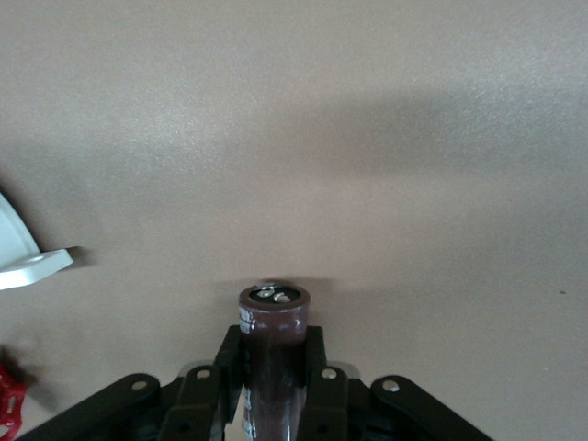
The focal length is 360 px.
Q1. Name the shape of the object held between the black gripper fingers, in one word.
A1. Cylinder

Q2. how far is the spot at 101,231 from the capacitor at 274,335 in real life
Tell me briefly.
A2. Around 9.8 centimeters.

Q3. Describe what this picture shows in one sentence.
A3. A black gripper holds a dark brown capacitor above a plain greyish-beige surface, with parts of a white curved object and a red object visible at the left edge.

